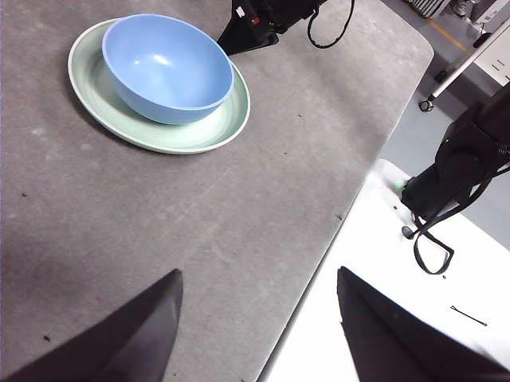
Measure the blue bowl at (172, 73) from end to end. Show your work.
Physical size ≈ 13.5 cm
Edges: (118, 20), (211, 112)
Size in the image = √((211 - 118)² + (112 - 20)²) = 131 px
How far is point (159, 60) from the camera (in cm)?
44.7
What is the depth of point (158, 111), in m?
0.366
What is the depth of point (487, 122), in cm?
38.4
